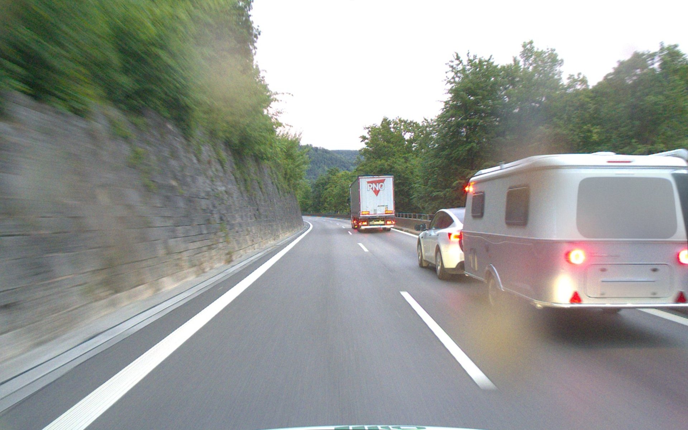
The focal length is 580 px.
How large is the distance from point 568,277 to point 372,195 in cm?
3458

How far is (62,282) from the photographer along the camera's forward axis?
24.3 ft

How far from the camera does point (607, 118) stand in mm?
55458

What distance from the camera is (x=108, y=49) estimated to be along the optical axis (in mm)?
10357

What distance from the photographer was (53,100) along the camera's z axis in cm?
941

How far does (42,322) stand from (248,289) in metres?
5.63

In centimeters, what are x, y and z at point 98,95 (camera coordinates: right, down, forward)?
(-471, -207, 1083)

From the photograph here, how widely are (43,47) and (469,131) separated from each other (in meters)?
57.0

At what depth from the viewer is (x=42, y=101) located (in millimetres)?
9307

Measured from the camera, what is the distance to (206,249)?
51.4ft

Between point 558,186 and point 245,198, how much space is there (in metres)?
20.9

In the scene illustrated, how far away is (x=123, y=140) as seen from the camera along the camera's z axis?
11.6 meters

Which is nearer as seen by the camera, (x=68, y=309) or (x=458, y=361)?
(x=458, y=361)

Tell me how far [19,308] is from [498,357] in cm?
526

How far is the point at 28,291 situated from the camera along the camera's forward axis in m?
6.61

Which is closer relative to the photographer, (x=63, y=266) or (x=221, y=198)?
(x=63, y=266)

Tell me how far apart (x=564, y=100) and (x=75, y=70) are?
5860 centimetres

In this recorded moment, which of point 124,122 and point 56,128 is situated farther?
point 124,122

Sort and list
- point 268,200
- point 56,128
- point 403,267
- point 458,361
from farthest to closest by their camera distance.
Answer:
point 268,200 > point 403,267 > point 56,128 > point 458,361

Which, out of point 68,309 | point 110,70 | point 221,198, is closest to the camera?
point 68,309

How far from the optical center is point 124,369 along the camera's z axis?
5719mm

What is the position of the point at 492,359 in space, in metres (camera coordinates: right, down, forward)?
(1.52, 1.50, 6.13)

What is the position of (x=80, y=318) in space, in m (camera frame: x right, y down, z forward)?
(-3.59, 1.36, 7.72)
